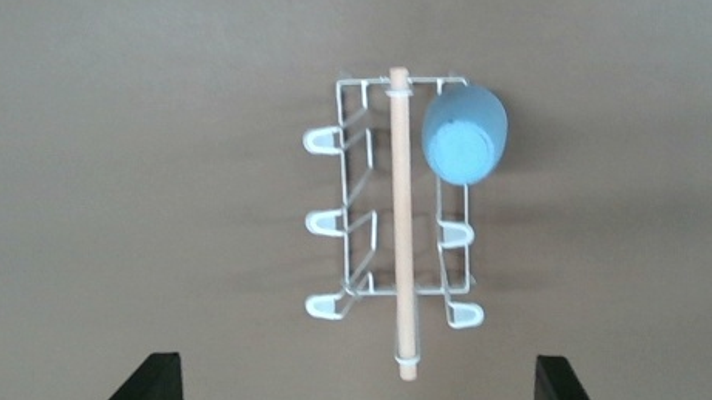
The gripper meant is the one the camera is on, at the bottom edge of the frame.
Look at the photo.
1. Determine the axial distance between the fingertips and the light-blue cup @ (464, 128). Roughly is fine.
I'd say 31 cm.
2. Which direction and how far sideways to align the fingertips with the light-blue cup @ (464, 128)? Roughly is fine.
My estimate is 6 cm right.
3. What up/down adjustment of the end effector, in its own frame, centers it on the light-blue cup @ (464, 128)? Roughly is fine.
Shift 6 cm up.
